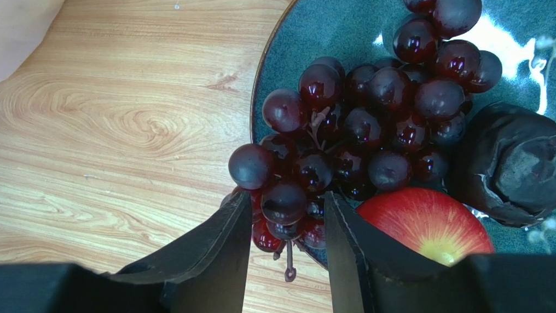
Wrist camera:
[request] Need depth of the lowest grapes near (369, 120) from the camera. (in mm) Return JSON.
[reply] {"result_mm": 160}
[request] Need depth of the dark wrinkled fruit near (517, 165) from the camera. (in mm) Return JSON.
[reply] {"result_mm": 148}
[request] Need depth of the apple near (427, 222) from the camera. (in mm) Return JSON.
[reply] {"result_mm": 151}
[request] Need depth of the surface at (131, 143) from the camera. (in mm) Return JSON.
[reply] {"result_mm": 274}
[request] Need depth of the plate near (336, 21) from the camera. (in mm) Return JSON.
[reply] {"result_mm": 196}
